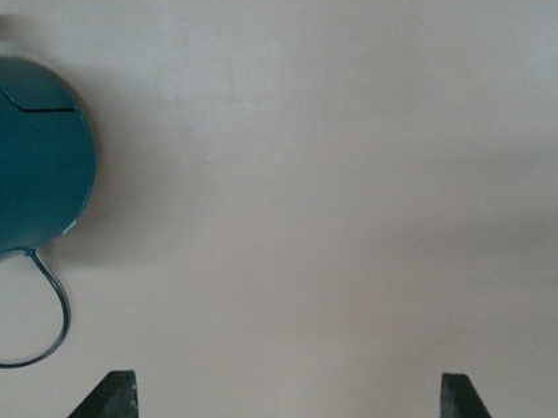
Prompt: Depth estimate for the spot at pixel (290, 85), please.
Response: 59.6 cm

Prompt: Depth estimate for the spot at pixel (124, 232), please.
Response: 65.6 cm

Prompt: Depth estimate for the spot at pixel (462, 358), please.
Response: 63.2 cm

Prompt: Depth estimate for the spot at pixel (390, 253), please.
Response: 61.8 cm

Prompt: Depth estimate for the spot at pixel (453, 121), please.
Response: 58.0 cm

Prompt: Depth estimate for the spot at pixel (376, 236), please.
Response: 61.7 cm

